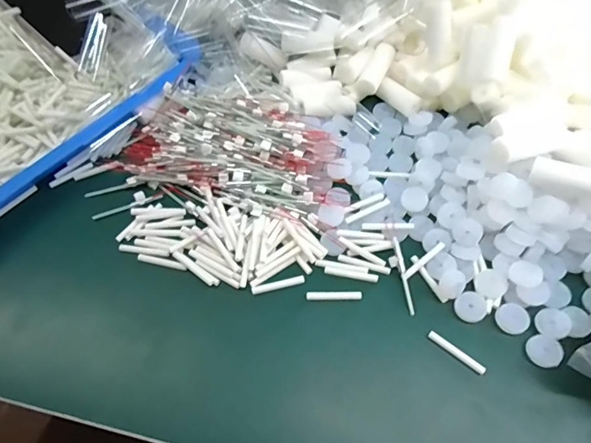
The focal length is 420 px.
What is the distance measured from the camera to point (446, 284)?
308 mm

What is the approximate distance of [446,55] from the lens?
14.92 inches

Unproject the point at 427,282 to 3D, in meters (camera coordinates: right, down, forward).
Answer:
(0.098, 0.046, 0.319)

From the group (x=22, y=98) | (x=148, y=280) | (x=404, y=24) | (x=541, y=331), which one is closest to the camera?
(x=541, y=331)

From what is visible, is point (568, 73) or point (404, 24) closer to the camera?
point (568, 73)

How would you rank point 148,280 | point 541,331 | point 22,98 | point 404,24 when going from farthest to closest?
point 404,24, point 22,98, point 148,280, point 541,331

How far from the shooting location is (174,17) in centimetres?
39.8

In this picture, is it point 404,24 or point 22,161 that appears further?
point 404,24

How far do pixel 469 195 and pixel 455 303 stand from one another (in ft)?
0.293

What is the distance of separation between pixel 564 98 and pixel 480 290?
18.0 centimetres

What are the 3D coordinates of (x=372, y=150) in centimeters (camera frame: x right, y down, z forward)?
(6.9, -6.5, 38.6)

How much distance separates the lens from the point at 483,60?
362mm

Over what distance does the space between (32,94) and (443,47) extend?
1.215ft

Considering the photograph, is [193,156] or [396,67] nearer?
[193,156]

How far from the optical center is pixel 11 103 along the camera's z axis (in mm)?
359

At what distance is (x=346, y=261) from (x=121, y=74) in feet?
0.933

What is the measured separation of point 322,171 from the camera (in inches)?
14.82

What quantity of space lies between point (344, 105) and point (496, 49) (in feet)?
0.430

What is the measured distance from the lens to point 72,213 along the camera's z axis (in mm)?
344

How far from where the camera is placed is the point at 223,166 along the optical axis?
0.351 meters

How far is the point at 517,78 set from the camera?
361mm

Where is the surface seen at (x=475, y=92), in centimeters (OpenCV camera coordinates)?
(15.2, -10.9, 36.3)

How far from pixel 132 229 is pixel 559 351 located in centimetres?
32.3
